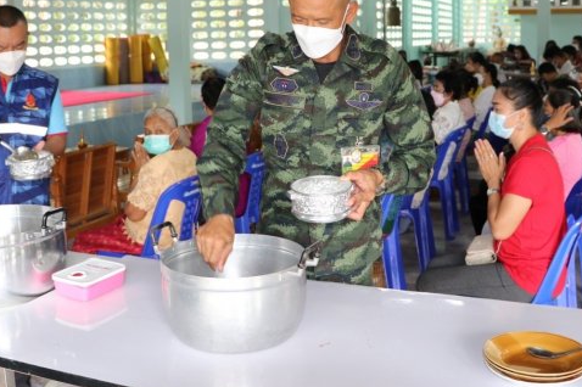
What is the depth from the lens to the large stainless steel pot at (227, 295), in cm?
143.7
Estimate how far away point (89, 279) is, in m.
1.838
